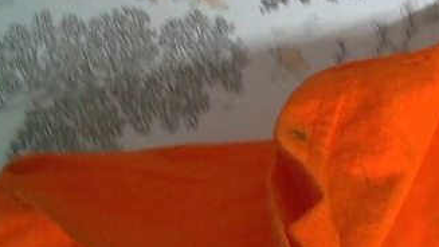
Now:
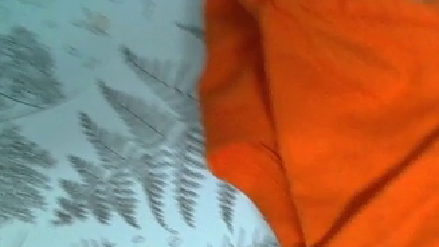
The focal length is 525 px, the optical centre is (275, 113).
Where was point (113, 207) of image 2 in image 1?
out of view
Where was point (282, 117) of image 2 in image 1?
out of view
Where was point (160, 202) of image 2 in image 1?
out of view
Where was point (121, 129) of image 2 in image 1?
out of view
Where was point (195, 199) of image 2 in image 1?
out of view
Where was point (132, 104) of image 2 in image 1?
out of view
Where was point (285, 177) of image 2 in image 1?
out of view
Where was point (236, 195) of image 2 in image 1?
out of view
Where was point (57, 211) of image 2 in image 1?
out of view
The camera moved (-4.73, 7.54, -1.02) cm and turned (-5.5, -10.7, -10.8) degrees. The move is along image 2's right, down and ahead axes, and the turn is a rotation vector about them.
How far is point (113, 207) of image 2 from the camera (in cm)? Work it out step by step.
In image 1: out of view, so can't triangulate
Depth by eye ≈ 24.4 cm
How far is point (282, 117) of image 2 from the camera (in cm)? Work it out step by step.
In image 1: out of view, so can't triangulate
Depth by eye ≈ 23.0 cm
